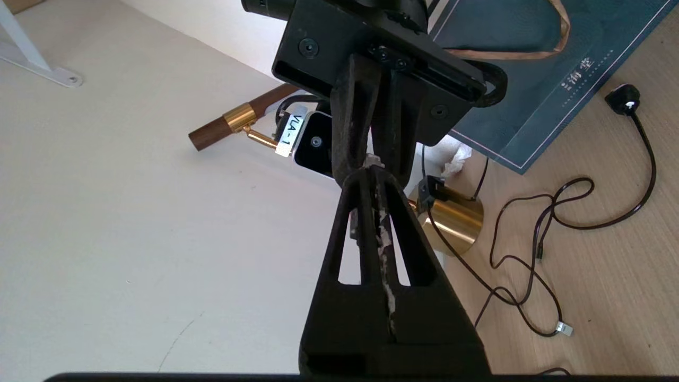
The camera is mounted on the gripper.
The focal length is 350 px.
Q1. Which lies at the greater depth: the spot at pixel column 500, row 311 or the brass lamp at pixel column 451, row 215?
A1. the brass lamp at pixel column 451, row 215

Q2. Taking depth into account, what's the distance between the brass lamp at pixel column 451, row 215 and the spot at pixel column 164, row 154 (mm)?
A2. about 506 millimeters

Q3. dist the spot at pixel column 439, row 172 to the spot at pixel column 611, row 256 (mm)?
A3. about 474 millimeters

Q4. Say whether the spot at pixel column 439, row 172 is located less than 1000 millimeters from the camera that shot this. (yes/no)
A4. yes

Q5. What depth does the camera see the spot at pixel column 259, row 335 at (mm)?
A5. about 476 millimeters

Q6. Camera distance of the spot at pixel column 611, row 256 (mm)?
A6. about 371 millimeters

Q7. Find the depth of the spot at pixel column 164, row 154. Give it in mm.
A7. about 585 millimeters

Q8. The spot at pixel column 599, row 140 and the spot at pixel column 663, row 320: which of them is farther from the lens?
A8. the spot at pixel column 599, row 140

